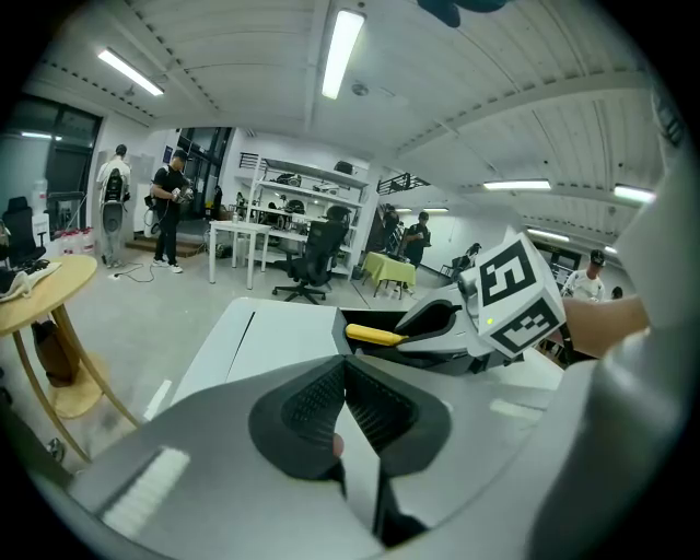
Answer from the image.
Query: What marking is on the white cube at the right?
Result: Black-and-white square marker patterns
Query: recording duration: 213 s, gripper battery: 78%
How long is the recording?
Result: 213 s
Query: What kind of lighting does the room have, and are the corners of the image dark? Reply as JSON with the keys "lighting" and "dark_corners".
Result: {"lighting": "bright ceiling strip lights", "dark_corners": true}
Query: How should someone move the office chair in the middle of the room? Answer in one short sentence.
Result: Hold it by the backrest and roll it slowly on its casters.
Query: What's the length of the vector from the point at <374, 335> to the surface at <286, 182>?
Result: Just about 2.92 m.
